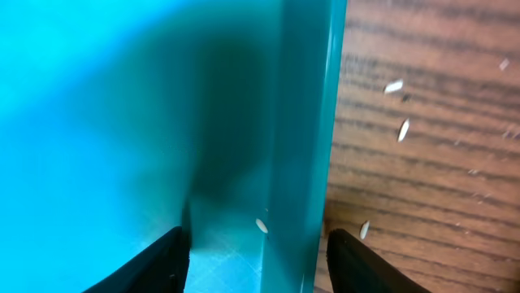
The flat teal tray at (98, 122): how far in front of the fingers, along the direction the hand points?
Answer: 18 millimeters.
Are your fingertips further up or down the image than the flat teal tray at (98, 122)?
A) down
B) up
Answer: A
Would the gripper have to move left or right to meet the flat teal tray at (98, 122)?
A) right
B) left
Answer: B
